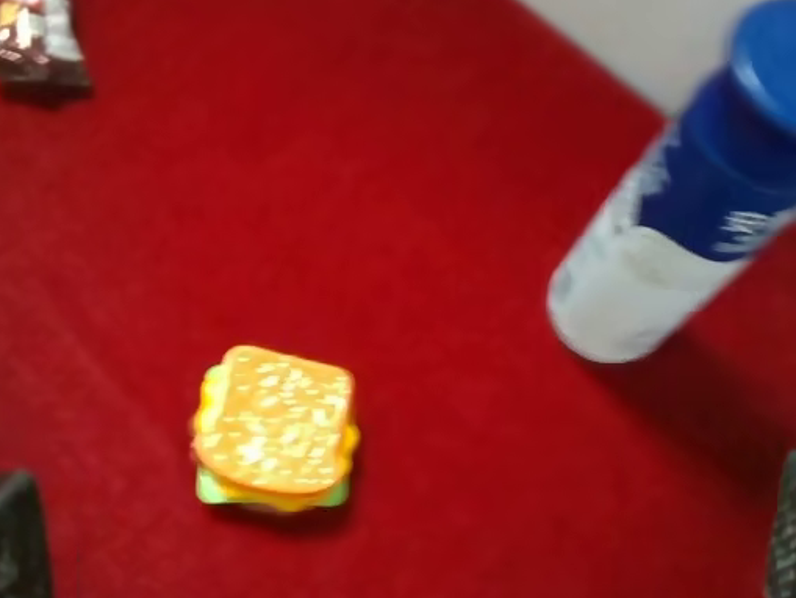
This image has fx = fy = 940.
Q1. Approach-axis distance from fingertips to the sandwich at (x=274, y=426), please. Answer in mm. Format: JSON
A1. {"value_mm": 195}

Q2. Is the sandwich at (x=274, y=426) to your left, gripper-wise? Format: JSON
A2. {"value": true}

